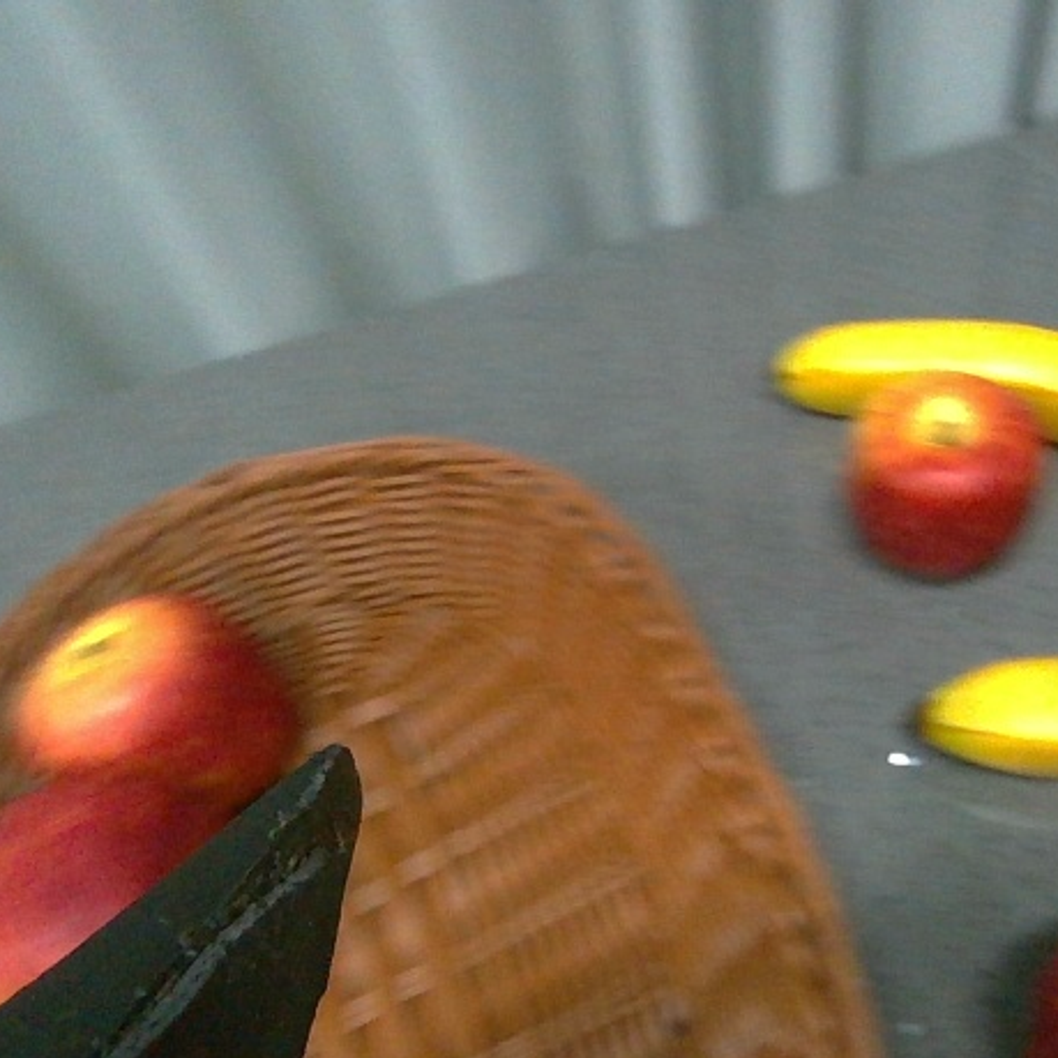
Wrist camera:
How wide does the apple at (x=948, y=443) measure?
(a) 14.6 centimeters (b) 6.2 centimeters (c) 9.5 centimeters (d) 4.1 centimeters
b
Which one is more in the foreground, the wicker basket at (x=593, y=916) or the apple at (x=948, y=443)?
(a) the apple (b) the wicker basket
b
